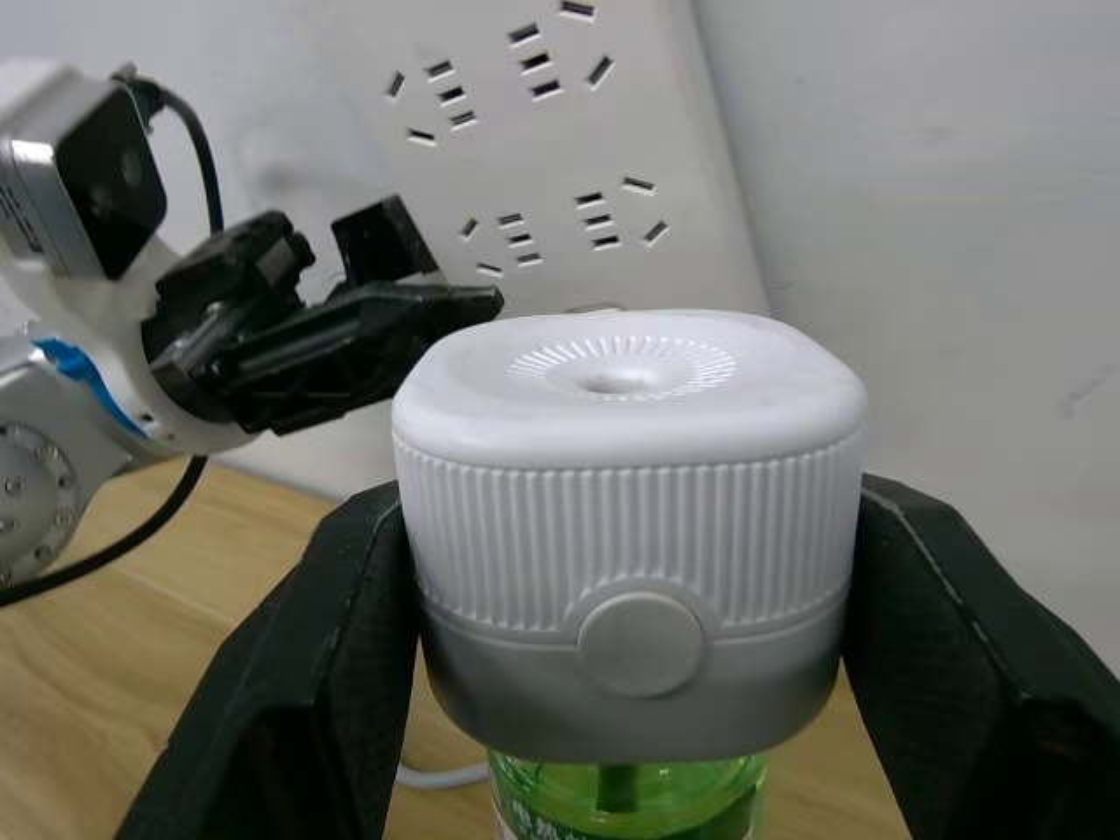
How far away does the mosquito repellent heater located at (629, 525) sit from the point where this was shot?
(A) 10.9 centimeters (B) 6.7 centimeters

(B)

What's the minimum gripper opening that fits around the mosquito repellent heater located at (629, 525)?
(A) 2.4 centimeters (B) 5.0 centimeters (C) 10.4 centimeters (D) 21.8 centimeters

(B)

